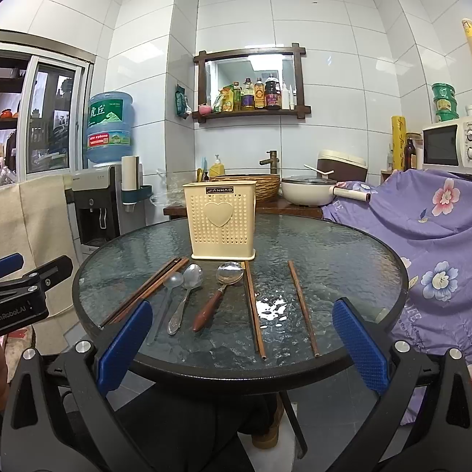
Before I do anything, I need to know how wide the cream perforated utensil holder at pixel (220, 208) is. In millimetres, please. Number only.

133

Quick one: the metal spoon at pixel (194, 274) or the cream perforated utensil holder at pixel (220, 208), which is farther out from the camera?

cream perforated utensil holder

